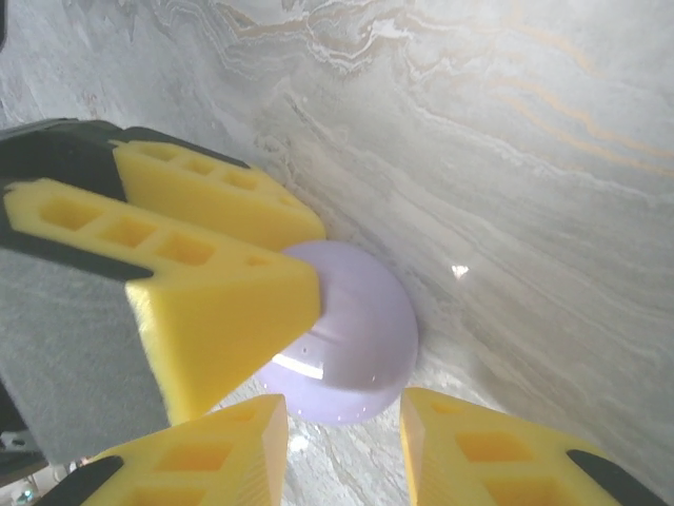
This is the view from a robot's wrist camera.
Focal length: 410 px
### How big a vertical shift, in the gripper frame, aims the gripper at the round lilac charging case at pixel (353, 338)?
up: 1.2 centimetres

